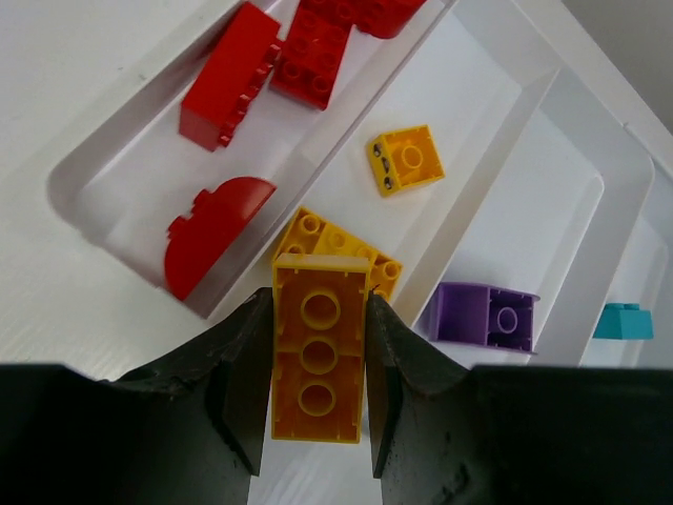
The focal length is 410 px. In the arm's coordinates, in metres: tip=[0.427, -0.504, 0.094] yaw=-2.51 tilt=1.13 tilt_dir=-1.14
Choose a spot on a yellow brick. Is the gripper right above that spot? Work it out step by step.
Yellow brick: at (403, 157)
Spot straight below the gripper: (319, 302)
Gap right in the image ≈ 0.061 m
Gap up in the image ≈ 0.085 m
Image right, in the arm's axes = (cos(yaw), sin(yaw)) = (cos(-2.51), sin(-2.51)) = (-0.807, -0.590)
Image up, in the arm's axes = (-sin(yaw), cos(yaw)) = (0.590, -0.807)
Move = gap right × image right + gap up × image up = 0.061 × (-0.807, -0.590) + 0.085 × (0.590, -0.807) = (0.001, -0.105) m
Target = tip + move = (0.427, -0.504) + (0.001, -0.105) = (0.428, -0.609) m
Distance to move = √(0.001² + (-0.105)²) = 0.105 m
Lined up (within 0.02 m)? 0.105 ≥ 0.02, so no
